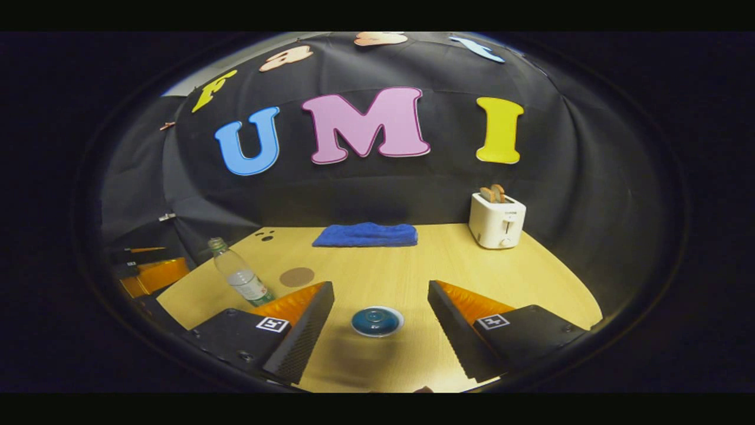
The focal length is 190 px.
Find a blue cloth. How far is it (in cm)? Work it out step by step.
Pixel: (365, 234)
Endpoints: (320, 234), (417, 234)
Span in pixels = 417 - 320 = 97 px
Actual span ≈ 35.6 cm
Distance = focal length · actual span / span in pixels = 190 · 35.6 / 97 = 69.7 cm
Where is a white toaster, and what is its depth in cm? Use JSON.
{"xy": [496, 219], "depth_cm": 46.2}
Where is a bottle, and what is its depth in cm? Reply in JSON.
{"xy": [242, 279], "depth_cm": 25.0}
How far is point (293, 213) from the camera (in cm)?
74.6
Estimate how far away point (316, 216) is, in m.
0.752
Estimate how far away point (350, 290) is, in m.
0.413
